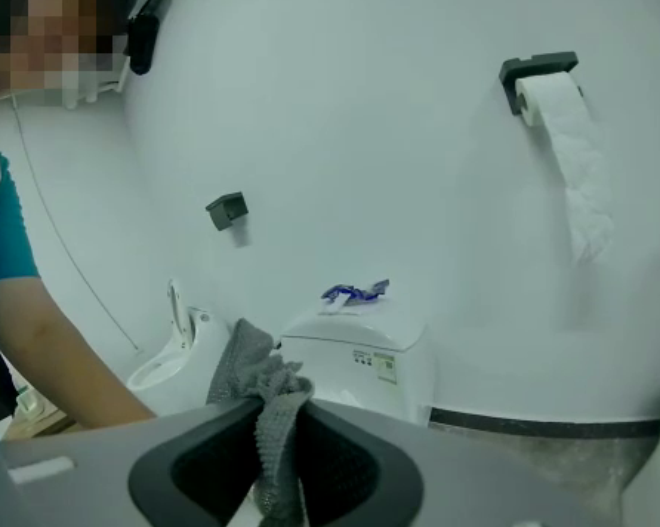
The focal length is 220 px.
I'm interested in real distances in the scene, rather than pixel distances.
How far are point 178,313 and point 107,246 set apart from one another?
91.2 cm

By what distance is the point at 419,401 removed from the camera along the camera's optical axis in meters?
0.447

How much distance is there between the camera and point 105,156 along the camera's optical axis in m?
1.180

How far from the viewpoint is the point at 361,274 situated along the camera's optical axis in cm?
77.1

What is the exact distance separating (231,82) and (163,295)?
1584 mm

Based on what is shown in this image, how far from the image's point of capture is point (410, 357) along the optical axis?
0.427 metres

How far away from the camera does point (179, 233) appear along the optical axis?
133.1 cm

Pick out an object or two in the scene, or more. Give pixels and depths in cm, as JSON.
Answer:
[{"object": "grey cloth", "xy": [249, 360], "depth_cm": 10.5}]

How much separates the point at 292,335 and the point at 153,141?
63.18 inches

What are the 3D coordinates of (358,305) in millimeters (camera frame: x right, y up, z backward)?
(70, -99, -533)

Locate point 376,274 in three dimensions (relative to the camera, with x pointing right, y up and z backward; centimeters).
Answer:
(15.3, -3.5, -74.2)

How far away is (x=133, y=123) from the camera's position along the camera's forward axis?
123.1cm

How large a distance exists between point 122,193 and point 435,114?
2.036 metres

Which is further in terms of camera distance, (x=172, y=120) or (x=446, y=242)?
(x=172, y=120)

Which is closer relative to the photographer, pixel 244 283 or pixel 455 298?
pixel 455 298

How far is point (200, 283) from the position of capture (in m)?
1.401

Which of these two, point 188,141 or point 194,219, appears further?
point 194,219

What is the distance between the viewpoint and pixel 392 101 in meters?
0.541
